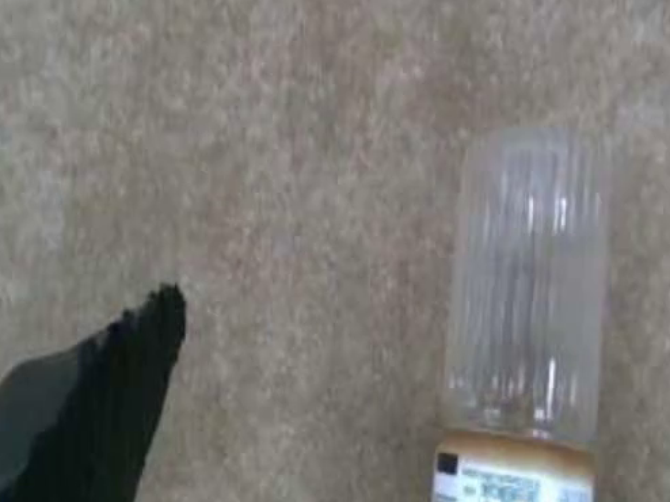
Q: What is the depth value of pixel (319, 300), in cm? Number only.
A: 27.8
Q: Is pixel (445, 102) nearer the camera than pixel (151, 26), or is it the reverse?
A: pixel (445, 102)
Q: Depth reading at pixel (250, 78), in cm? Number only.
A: 30.9
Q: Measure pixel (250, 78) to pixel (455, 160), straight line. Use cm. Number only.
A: 9.9
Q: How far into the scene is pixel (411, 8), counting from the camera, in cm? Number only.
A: 29.4
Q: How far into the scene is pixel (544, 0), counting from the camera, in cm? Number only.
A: 27.7
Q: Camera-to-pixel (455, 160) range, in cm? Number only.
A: 27.4
